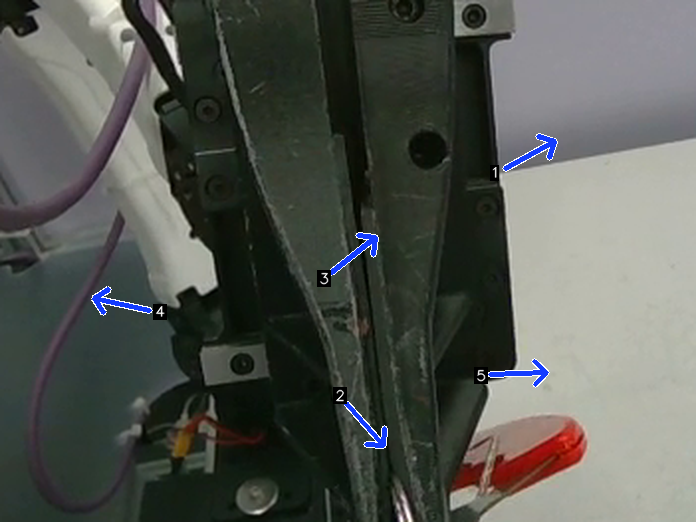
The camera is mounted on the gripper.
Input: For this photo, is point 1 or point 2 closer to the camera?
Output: point 2
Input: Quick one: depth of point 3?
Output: The depth is 13.6 cm.
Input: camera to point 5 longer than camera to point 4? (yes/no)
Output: no
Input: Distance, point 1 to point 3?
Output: approx 72.8 cm
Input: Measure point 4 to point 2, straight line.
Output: The distance is about 66.5 cm.
